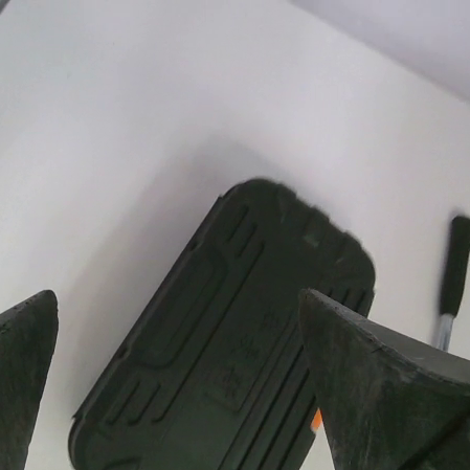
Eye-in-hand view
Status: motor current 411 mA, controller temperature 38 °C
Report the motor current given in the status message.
411 mA
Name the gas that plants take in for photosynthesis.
Carbon dioxide
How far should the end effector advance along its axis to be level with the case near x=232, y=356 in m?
0.039
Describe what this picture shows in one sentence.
A dark, rounded rectangular case with molded ridges lies on a pale surface between two dark gripper fingers, with a black-handled tool with a metal shaft off to the right.
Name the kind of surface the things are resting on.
A plain, pale, smooth surface
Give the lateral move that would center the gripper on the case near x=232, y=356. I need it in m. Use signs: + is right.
+0.036
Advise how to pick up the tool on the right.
Grip it by its black handle.
